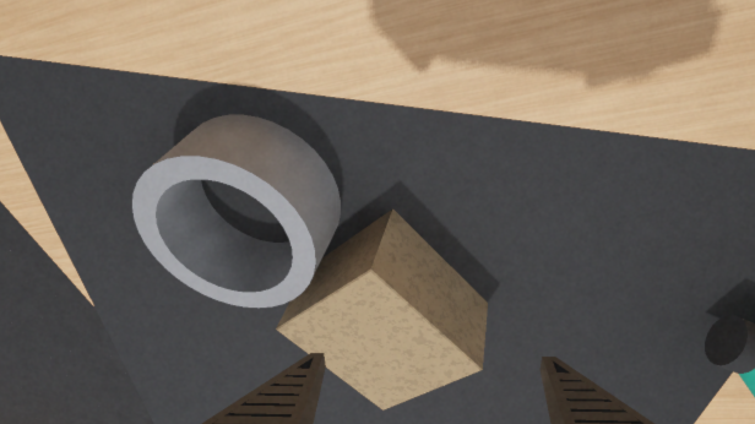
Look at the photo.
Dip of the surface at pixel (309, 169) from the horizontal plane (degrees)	90
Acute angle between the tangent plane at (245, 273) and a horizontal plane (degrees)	90
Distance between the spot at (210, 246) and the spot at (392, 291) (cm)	12.6
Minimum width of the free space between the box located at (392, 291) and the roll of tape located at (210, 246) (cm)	0.6
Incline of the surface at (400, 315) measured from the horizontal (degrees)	0
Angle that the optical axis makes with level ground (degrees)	53
